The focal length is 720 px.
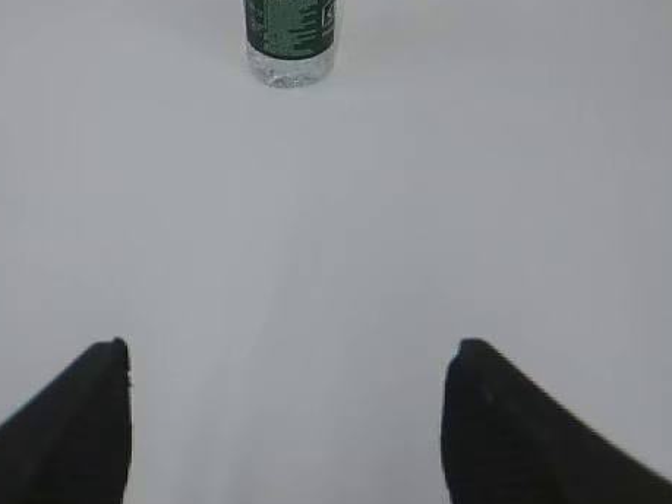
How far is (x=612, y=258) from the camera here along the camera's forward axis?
1.371 ft

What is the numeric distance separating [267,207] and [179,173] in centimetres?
6.0

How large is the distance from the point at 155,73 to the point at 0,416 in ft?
0.816

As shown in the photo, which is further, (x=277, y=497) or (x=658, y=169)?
(x=658, y=169)

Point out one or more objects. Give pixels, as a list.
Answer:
- Nongfu Spring water bottle (290, 0)

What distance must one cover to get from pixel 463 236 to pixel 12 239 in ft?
0.845

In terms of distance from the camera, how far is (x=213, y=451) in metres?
0.339

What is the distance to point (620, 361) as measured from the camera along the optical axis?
1.251 ft

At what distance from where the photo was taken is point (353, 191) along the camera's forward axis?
0.434m

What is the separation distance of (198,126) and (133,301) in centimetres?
13.3

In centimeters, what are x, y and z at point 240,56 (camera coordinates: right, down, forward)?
(-6.7, -13.8, 49.9)

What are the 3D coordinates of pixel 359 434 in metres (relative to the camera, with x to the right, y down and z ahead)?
(0.011, 0.087, 0.350)

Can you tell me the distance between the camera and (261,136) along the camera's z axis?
0.456m

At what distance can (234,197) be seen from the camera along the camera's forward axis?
0.427 m

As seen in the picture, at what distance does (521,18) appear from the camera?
53.9cm

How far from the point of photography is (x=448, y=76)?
0.498m
